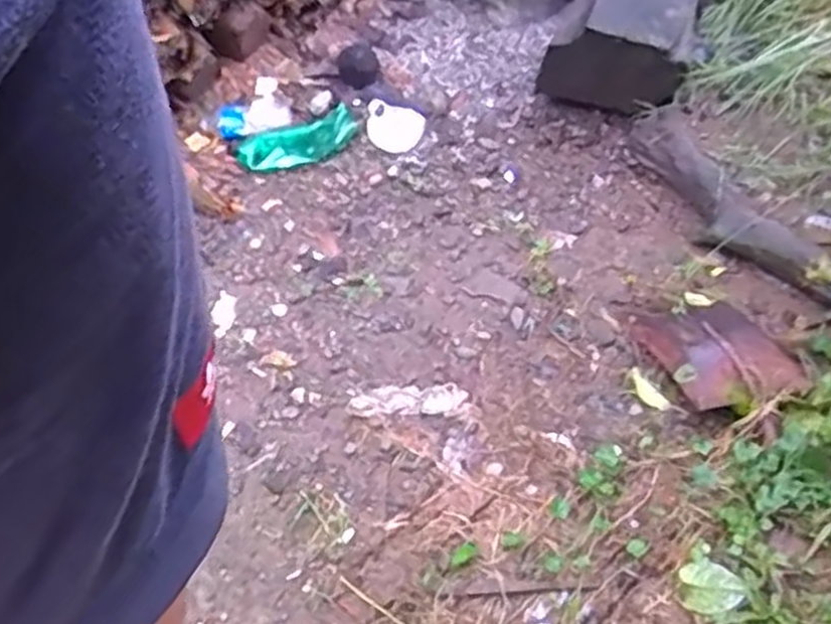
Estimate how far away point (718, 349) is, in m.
1.38
